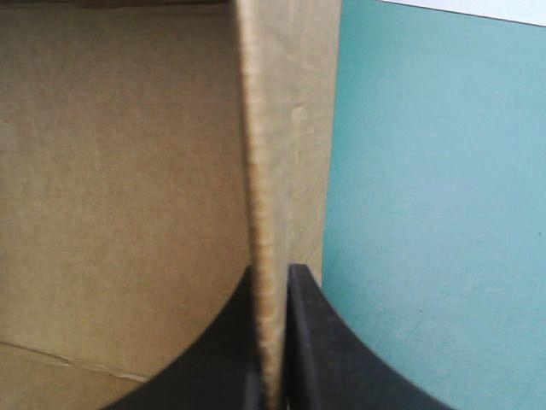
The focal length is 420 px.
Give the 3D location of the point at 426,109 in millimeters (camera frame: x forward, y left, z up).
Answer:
(416, -152, 74)

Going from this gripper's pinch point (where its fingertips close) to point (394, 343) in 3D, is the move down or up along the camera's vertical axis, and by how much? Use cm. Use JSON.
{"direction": "down", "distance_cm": 9.6}

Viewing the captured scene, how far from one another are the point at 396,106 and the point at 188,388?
401 mm

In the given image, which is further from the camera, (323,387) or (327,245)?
(327,245)

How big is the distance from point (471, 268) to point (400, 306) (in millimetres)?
67

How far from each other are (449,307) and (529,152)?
160mm

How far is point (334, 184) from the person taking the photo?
0.404 m

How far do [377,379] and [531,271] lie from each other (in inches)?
13.44

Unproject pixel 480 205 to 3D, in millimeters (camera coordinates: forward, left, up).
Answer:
(373, -183, -18)

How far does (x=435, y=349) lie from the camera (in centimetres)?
33.7

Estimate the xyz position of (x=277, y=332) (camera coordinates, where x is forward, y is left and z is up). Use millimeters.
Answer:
(93, -1, -32)

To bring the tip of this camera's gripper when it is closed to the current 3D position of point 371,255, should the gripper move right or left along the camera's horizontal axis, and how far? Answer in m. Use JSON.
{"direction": "right", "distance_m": 0.086}

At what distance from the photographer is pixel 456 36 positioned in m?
0.442

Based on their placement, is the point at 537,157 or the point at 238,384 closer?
the point at 238,384

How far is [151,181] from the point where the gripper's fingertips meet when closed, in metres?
0.071

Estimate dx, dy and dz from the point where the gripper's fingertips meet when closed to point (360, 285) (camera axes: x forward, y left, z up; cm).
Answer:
(24.2, -7.5, -5.5)

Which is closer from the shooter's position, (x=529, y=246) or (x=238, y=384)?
(x=238, y=384)

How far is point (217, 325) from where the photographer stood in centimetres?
8.6

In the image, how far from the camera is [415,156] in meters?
0.400

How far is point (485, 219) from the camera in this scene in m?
0.368

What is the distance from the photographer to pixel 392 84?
43.4 centimetres

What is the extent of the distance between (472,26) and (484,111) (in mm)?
102

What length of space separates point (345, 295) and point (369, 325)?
31 mm

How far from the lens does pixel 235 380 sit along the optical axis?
0.067 meters

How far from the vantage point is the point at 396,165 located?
40.0cm
